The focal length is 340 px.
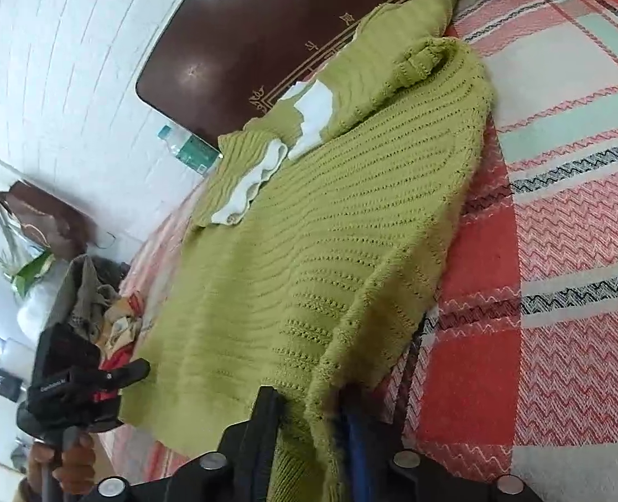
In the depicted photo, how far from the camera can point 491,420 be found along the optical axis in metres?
0.077

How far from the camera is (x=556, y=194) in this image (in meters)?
0.096

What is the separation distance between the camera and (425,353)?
10.8 cm

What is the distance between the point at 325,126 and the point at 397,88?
0.250 ft

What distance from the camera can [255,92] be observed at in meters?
0.557

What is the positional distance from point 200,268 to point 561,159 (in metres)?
0.327

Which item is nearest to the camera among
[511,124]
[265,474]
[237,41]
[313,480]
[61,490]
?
[265,474]

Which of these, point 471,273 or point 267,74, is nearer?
point 471,273

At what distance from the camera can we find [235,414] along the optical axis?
0.172 meters

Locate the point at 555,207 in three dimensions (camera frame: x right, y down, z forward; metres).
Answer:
(0.083, -0.019, 0.094)

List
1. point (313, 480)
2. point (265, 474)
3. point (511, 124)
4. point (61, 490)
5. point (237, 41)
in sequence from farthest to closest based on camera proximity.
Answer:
point (237, 41) > point (61, 490) > point (511, 124) > point (313, 480) > point (265, 474)

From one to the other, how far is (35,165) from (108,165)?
1.121 ft

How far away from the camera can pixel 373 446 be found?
77 millimetres

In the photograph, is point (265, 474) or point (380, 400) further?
point (380, 400)

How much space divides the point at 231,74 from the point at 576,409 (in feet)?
2.035

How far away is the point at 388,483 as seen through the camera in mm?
65

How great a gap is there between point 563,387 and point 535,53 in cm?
17.4

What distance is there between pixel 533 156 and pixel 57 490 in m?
0.407

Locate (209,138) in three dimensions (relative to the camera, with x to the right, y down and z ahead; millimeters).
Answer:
(-206, -241, 670)

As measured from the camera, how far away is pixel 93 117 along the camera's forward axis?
0.664 metres

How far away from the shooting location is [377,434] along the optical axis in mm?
83

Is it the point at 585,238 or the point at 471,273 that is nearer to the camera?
the point at 585,238

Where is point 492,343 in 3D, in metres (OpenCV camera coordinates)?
(0.056, 0.027, 0.090)
